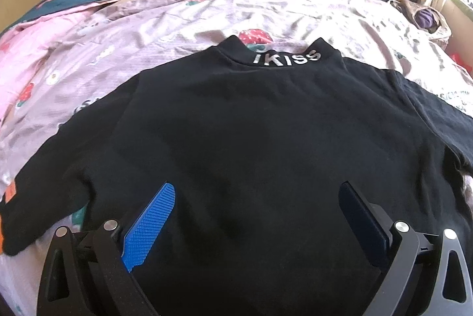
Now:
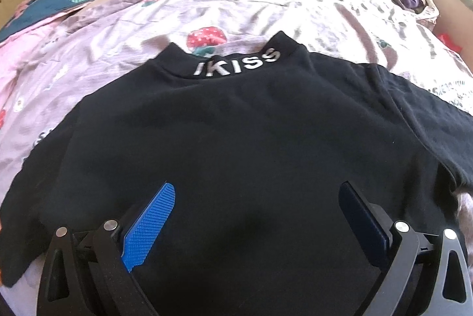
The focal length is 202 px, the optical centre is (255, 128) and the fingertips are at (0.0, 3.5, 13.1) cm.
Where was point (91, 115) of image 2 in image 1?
[153, 85]
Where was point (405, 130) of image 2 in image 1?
[418, 120]
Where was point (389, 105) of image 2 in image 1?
[406, 101]
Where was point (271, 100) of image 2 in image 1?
[317, 88]
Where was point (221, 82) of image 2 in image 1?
[277, 71]
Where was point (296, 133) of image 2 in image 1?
[337, 113]
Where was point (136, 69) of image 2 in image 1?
[198, 53]
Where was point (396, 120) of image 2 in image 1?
[411, 113]
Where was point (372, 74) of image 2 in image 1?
[392, 77]
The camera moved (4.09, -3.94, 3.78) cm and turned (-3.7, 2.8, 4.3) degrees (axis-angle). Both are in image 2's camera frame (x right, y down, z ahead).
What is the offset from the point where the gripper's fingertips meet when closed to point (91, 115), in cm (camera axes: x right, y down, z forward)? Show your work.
In image 1: (153, 85)
Lens distortion: too large to triangulate
Estimated depth ≈ 16.1 cm
Right of the camera ≈ -17.2 cm
Down from the camera ≈ -1.4 cm
From the fingertips = (right, down, depth) - fingertips = (-17.2, -1.4, 16.1) - (0.0, 3.5, 13.1) = (-17.2, -4.9, 3.0) cm
Between the fingers? no
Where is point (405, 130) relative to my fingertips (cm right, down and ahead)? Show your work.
In image 1: (418, 120)
Lens distortion: too large to triangulate
Estimated depth ≈ 16.1 cm
Right of the camera ≈ 15.1 cm
Down from the camera ≈ 0.2 cm
From the fingertips = (right, down, depth) - fingertips = (15.1, 0.2, 16.1) - (0.0, 3.5, 13.1) = (15.1, -3.3, 3.0) cm
Between the fingers? no
